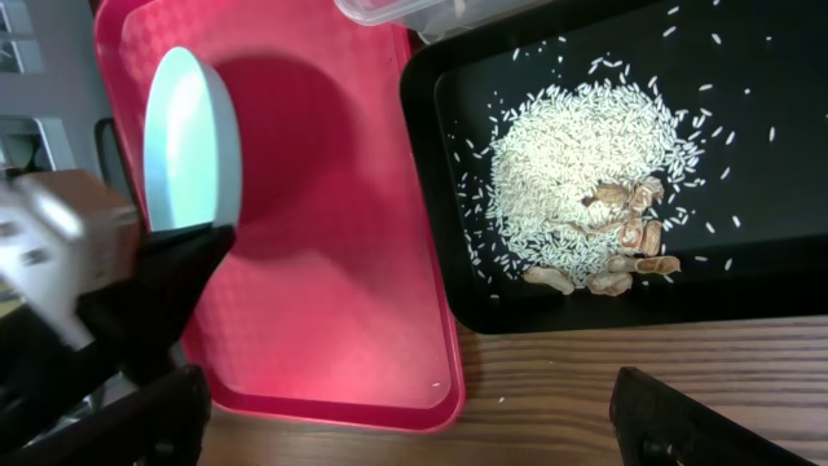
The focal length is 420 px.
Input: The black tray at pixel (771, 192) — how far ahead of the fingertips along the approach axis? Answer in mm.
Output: approx. 152 millimetres
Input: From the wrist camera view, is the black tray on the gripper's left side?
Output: no
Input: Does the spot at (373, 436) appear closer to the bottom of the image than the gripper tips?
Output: yes
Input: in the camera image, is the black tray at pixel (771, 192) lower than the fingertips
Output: no
